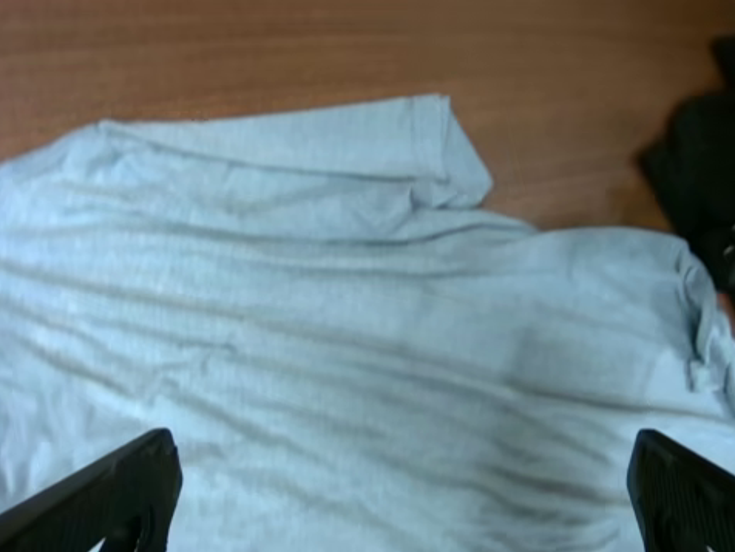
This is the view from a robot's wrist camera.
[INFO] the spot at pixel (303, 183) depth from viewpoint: 34.1 centimeters
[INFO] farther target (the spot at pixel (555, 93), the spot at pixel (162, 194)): the spot at pixel (555, 93)
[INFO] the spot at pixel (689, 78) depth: 48.3 centimeters
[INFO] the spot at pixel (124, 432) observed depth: 28.4 centimeters
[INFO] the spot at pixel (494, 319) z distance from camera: 36.7 centimeters
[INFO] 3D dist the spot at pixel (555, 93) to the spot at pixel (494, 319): 21.0 centimeters
